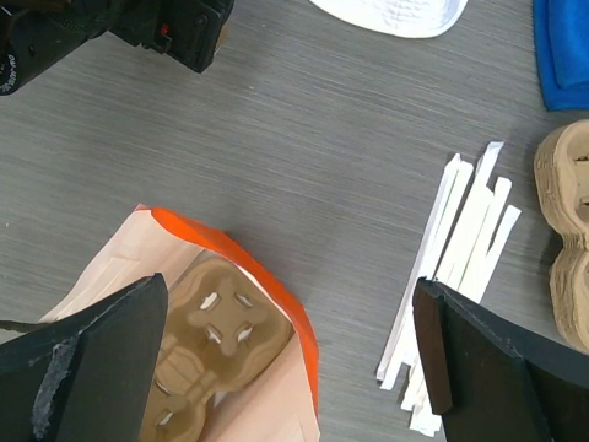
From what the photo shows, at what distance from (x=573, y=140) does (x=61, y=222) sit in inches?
18.83

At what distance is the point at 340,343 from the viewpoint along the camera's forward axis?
1.543ft

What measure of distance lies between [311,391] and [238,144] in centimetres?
31.2

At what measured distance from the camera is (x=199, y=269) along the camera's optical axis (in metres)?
0.431

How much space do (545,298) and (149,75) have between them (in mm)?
457

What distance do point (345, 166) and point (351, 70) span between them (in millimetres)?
97

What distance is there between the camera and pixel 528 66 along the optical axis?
1.632ft

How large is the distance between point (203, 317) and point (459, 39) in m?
0.380

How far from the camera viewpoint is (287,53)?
48.2cm

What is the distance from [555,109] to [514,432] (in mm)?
485

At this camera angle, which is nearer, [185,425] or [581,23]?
[185,425]

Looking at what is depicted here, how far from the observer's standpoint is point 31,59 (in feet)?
0.715

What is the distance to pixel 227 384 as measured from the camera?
424mm

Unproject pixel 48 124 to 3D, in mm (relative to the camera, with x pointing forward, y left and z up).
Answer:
(462, 236, 92)

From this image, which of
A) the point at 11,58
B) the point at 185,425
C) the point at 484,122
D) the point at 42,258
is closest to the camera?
the point at 11,58

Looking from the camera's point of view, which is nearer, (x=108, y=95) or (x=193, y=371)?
(x=193, y=371)

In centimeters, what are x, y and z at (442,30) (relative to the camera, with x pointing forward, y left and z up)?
(48.4, -14.9, 19.2)

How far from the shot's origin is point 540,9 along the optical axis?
49.0 centimetres

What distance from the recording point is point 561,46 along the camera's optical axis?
471mm

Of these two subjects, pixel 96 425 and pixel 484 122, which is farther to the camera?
pixel 484 122

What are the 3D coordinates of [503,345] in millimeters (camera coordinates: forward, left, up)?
(90, -40, -24)

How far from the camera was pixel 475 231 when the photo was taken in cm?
47.8

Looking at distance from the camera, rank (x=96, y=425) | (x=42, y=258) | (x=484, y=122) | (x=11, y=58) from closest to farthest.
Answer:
(x=96, y=425) → (x=11, y=58) → (x=42, y=258) → (x=484, y=122)
